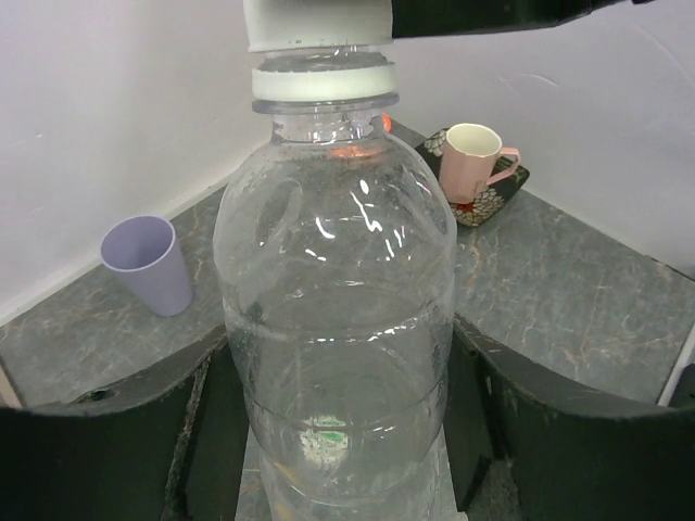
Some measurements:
Look at the purple cup: is the pink mug to its left or its right in the photo?
Options: right | left
Answer:
right
How far should the bottle near (333,241) move left/right, up/down and forward/back, in the camera's frame, to reach where the pink mug near (474,149) is?
Options: 19 centimetres to the left, 17 centimetres up and 57 centimetres forward | 19 centimetres to the left, 17 centimetres down and 57 centimetres forward | 19 centimetres to the right, 17 centimetres up and 57 centimetres forward | 19 centimetres to the right, 17 centimetres down and 57 centimetres forward
Answer:
19 centimetres to the right, 17 centimetres up and 57 centimetres forward
Considering only the image's vertical axis, to reach the purple cup, which way does the pink mug need to move?
Options: down | up
Answer:
down
Judging by depth from the camera, is the purple cup closer or farther than the bottle?
Options: farther | closer
Answer:
farther
